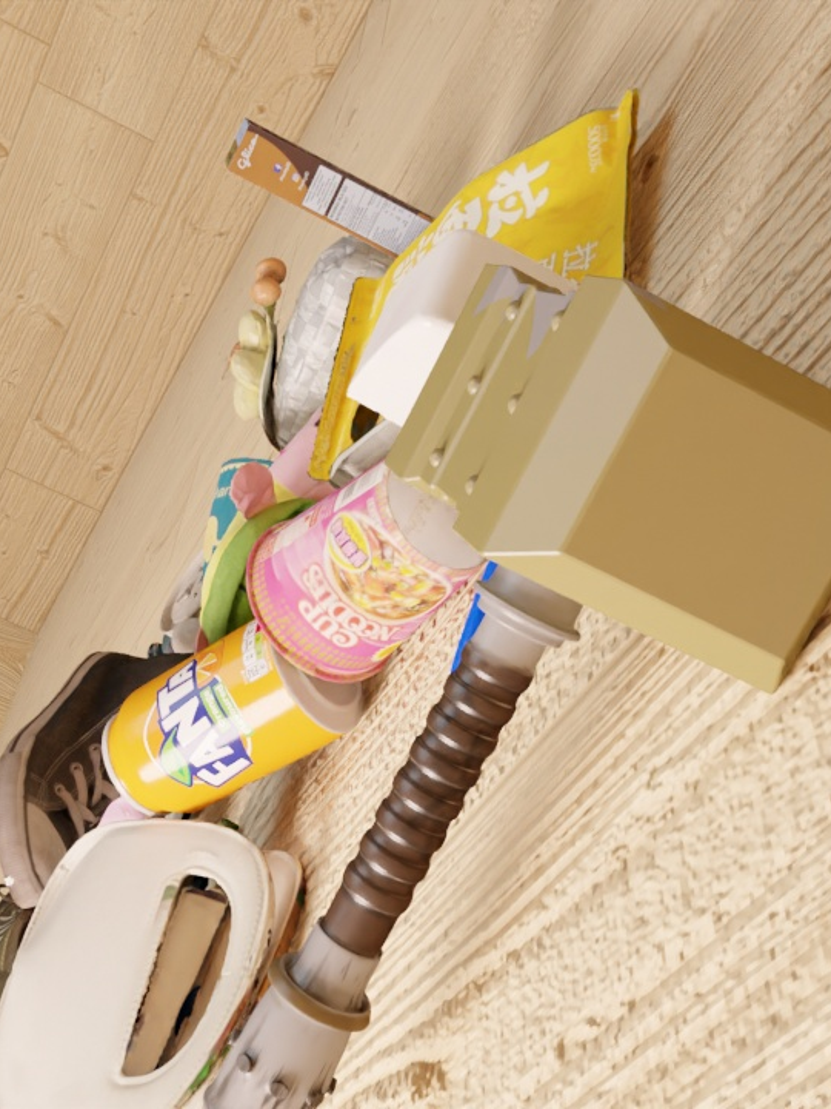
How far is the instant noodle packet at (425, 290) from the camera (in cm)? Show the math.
Endpoints: (635, 92), (312, 476)
Physical span ≈ 27.4 cm
Apparent span = √((635 - 312)² + (476 - 92)²) = 502 px
Focal length ≈ 1410 px
Depth = focal length · physical span / apparent span = 1410 · 27.4 / 502 = 77.0 cm
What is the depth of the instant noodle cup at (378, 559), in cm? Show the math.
Endpoints: (281, 654), (444, 501)
Physical span ≈ 11.5 cm
Apparent span = √((444 - 281)² + (654 - 501)²) = 224 px
Depth = focal length · physical span / apparent span = 1410 · 11.5 / 224 = 72.4 cm
